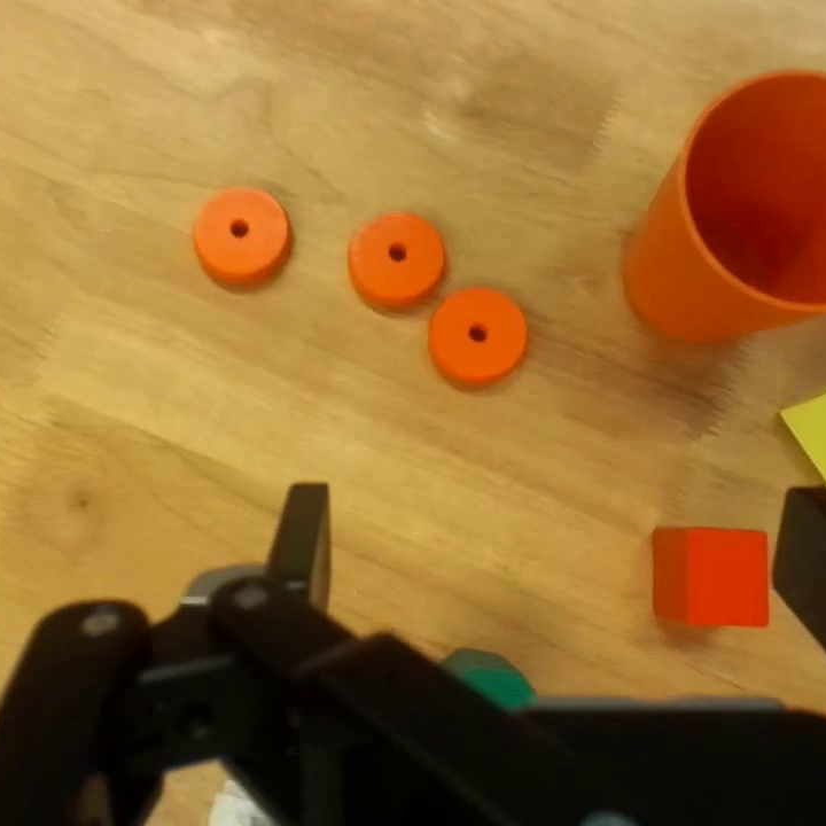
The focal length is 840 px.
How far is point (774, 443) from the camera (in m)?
0.325
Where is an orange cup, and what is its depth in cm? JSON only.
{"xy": [776, 239], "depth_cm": 31.8}
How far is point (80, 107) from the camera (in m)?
0.328
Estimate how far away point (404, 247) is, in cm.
31.8
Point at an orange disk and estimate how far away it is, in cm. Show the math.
Location: (475, 328)
Opposite edges: (428, 336), (527, 336)
Apparent size = 527 - 428 = 99 px
True size ≈ 3.7 cm
Depth = focal length × true size / apparent size = 840 × 3.7 / 99 = 31.4 cm
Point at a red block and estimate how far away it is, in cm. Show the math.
Location: (709, 560)
Opposite edges: (711, 528), (711, 625)
Apparent size = 625 - 528 = 97 px
True size ≈ 3.2 cm
Depth = focal length × true size / apparent size = 840 × 3.2 / 97 = 27.7 cm
